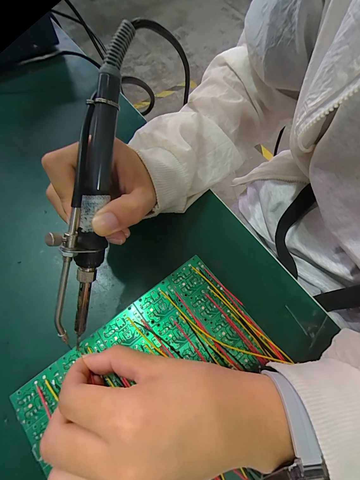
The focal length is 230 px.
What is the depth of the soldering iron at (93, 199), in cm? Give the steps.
Opposite edges: (120, 24), (77, 339)
Real span across the line of sight: about 19.9 cm
Span in the image = sqrt((120 - 77)^2 + (339 - 24)^2) = 318 px
Distance = focal length * real span / span in the image = 230 * 19.9 / 318 = 14.4 cm
